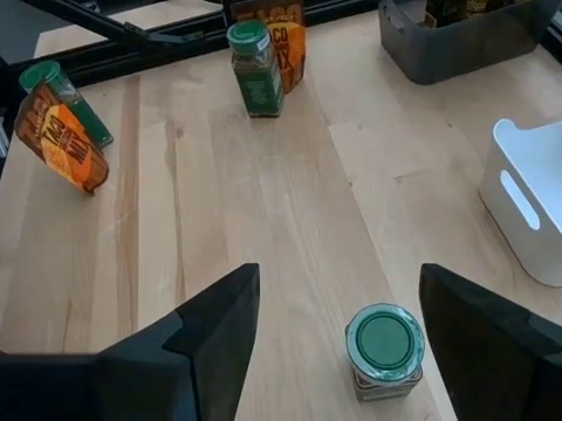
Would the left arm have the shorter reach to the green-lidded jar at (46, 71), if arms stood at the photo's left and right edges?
Yes.
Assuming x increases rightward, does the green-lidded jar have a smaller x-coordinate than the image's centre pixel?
Yes.
